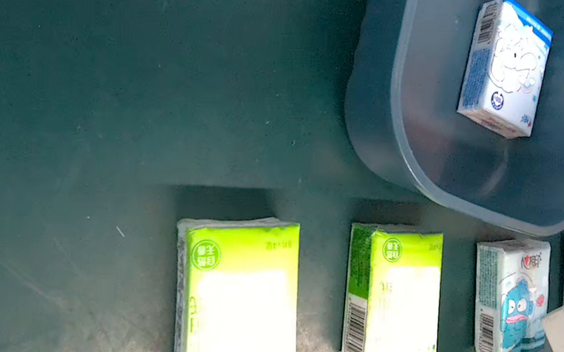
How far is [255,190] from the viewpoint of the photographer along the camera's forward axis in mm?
229

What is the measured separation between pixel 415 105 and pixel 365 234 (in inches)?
3.15

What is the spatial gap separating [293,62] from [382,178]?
0.268 ft

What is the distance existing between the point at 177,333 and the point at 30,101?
106 millimetres

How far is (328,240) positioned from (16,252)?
5.39 inches

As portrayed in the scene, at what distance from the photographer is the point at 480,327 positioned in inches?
11.43

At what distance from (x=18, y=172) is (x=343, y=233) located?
0.15m

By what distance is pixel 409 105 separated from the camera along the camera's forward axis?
0.26 m

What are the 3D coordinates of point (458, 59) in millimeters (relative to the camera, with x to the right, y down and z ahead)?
(114, -70, 268)

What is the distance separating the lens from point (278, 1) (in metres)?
0.23

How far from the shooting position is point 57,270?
20.2cm

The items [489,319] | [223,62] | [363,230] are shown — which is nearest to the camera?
[223,62]

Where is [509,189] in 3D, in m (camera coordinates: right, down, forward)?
(0.154, 0.009, 0.280)

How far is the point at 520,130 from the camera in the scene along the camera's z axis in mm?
269

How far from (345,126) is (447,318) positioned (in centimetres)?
14.3

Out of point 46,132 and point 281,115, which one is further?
point 281,115

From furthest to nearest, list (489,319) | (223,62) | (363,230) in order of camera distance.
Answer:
(489,319), (363,230), (223,62)

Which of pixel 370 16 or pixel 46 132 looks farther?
pixel 370 16

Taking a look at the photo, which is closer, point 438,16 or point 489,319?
point 438,16

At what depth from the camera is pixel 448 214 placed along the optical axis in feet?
0.92

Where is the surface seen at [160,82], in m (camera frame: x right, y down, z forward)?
(-0.051, -0.039, 0.209)

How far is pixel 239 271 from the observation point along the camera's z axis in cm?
20.2

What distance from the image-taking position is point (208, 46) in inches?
8.46
